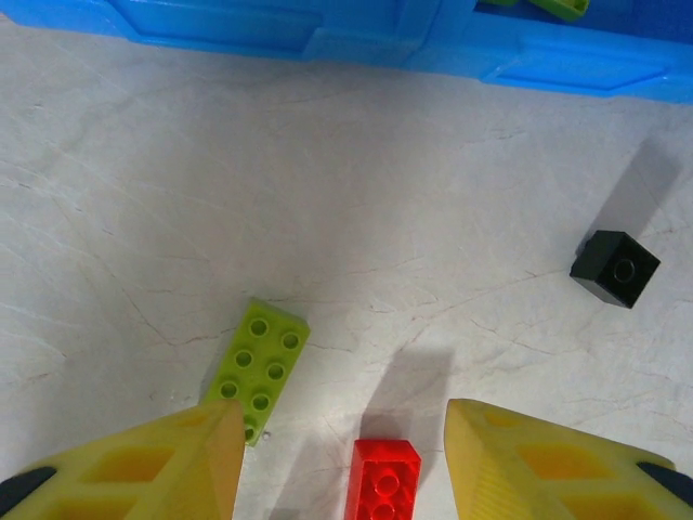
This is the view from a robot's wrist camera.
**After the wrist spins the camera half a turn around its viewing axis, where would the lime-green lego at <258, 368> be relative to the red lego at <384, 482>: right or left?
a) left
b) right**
b

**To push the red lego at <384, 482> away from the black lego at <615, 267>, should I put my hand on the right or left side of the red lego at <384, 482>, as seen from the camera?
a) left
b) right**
b

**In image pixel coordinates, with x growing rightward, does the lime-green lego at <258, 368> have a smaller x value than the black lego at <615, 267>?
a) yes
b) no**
a

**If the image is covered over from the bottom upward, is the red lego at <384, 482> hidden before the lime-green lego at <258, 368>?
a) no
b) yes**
b

